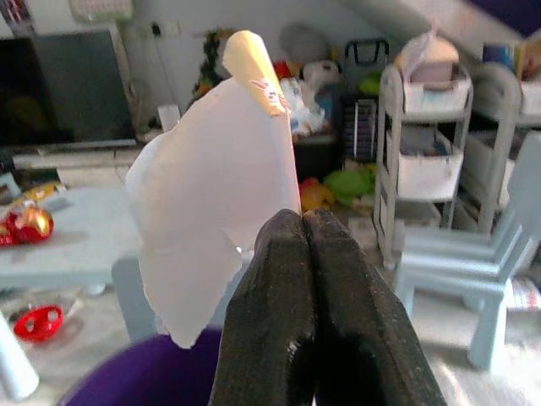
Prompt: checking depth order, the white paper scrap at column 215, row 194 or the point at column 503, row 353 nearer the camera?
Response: white paper scrap at column 215, row 194

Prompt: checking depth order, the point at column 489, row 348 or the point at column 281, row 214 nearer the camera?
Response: point at column 281, row 214

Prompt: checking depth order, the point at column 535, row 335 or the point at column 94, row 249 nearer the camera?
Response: point at column 94, row 249

